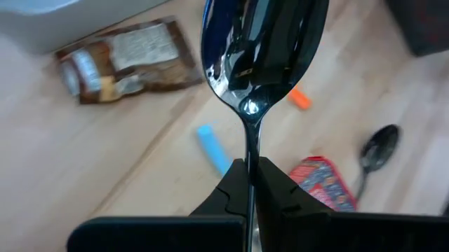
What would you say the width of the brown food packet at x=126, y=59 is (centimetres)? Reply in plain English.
About 6.8 centimetres, judging by the image.
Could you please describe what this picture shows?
A black gripper holds a shiny spoon above a light wooden surface, with a brown packet, a smaller spoon, a red packet and small blue and orange items lying around.
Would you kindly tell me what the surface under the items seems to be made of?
It seems to be made of light-coloured wood.
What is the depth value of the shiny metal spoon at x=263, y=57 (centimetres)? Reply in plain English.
Approximately 9.0 centimetres.
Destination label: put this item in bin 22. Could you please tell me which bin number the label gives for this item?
The label says bin 22.
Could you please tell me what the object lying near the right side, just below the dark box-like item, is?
It is a small, dark-looking metal spoon.
